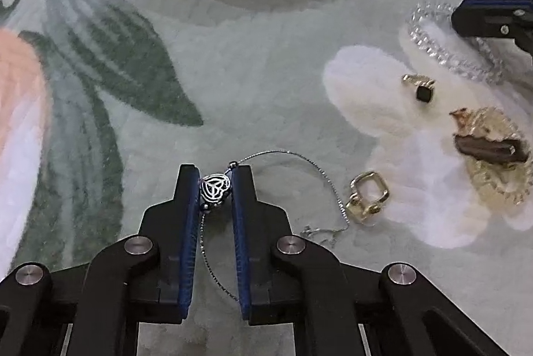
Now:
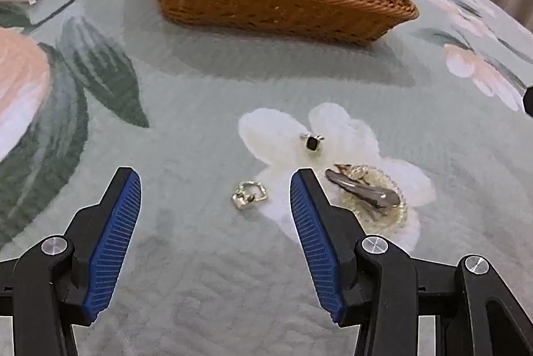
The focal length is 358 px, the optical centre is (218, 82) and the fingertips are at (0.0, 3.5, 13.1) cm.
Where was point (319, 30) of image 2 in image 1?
out of view
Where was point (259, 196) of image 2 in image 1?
[378, 193]
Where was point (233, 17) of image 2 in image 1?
out of view
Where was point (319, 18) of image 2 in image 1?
out of view
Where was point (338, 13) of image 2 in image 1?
out of view
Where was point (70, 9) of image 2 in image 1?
out of view
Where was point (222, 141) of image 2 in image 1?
[310, 116]
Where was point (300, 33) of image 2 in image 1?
out of view
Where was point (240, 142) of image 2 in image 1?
[334, 110]
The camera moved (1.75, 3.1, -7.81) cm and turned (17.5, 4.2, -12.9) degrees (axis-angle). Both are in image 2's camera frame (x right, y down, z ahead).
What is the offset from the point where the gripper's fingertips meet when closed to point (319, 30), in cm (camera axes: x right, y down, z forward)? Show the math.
Same point in image 1: out of view, so can't triangulate
Depth ≈ 35.5 cm
Right of the camera ≈ 10.4 cm
Down from the camera ≈ -5.4 cm
From the fingertips = (right, down, depth) - fingertips = (10.4, -5.4, 35.5) - (0.0, 3.5, 13.1) = (10.4, -8.9, 22.4) cm
Is that point where the fingertips would close? no
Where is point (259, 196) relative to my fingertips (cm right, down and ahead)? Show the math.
Same point in image 1: (378, 193)
Lens distortion: noticeable, but triangulation still works here
Without the rotation = (378, 193) rotated by (-17.5, -4.2, 12.9) degrees = (326, 361)
Parallax in y = 361 - 196 = 165 px
Pixels from centre = 361 - 82 = 279 px
Depth = (focal length * move down - pixels from centre * move ahead) / parallax = (358 * 3.1 - 279 * (-7.81)) / 165 = (1109.8 - (-2178.99)) / 165 = 3288.79 / 165 = 19.9 cm
Right of the camera ≈ 2.4 cm
Down from the camera ≈ 6.6 cm
From the fingertips = (right, down, depth) - fingertips = (2.4, 6.6, 19.9) - (0.0, 3.5, 13.1) = (2.4, 3.1, 6.8) cm
Is that point where the fingertips would close? no
